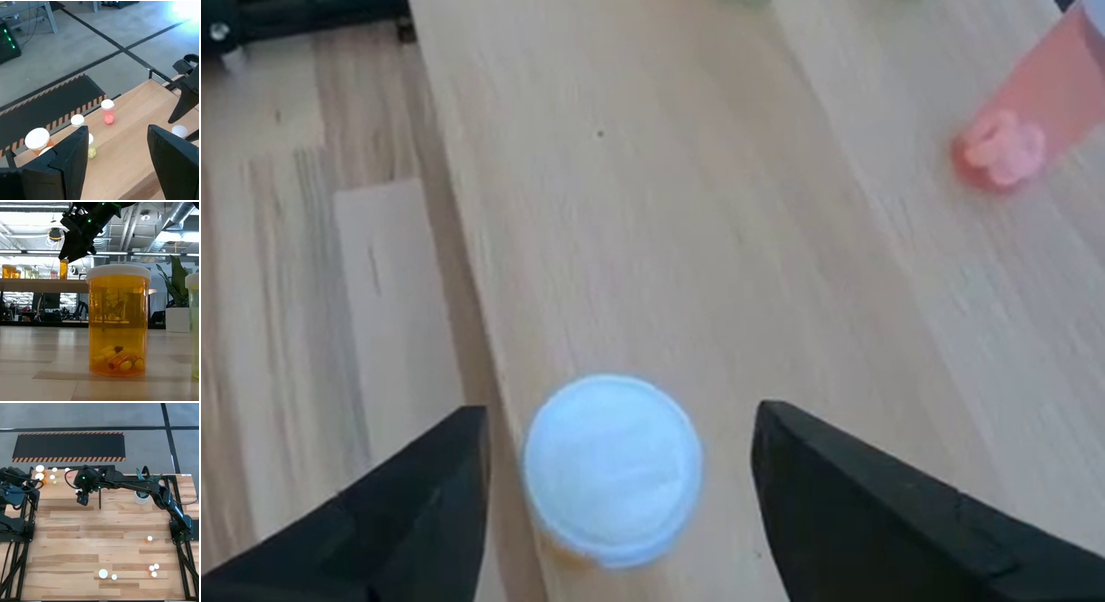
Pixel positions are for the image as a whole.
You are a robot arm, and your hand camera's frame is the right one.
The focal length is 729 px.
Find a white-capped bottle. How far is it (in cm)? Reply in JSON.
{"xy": [613, 471], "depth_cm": 10.5}
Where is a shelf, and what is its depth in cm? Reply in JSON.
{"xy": [771, 219], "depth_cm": 19.2}
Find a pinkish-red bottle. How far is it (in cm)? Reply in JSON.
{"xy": [1084, 61], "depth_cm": 15.6}
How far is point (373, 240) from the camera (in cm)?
35.1
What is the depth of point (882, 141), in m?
0.203
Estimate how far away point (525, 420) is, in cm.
17.0
